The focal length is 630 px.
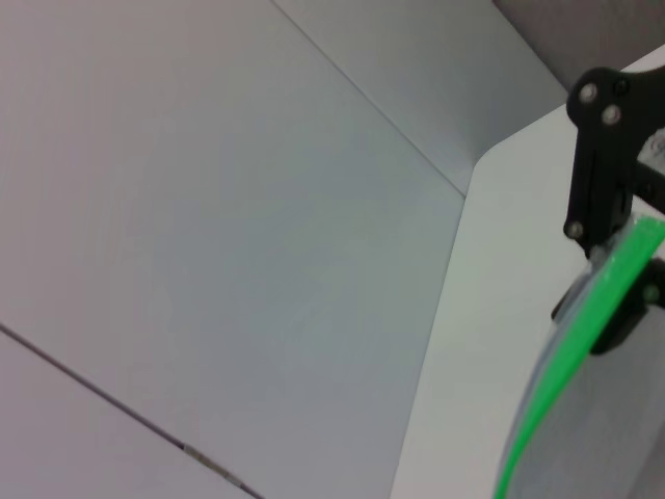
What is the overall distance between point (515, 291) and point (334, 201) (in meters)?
0.160

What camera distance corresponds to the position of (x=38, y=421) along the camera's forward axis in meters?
0.333

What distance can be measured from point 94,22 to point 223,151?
119 millimetres

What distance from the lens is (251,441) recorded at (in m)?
0.407

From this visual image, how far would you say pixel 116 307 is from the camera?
37.8 cm

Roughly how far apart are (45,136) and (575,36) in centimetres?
64.6

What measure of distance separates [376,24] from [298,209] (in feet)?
0.813

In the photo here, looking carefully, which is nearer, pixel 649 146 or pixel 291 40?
pixel 649 146

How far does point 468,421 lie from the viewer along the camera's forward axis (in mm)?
441

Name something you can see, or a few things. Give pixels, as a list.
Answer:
- zipper [566,375]

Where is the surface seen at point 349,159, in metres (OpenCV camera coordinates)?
(0.021, -0.081, 0.550)

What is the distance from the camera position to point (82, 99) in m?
0.406

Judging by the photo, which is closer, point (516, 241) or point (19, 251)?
point (19, 251)

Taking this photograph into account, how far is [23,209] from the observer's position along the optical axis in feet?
1.187

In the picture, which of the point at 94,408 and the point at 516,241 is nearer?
the point at 94,408

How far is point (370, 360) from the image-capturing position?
19.42 inches

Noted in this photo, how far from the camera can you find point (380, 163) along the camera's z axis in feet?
1.888

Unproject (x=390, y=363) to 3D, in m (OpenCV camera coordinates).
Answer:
(0.051, 0.089, 0.506)
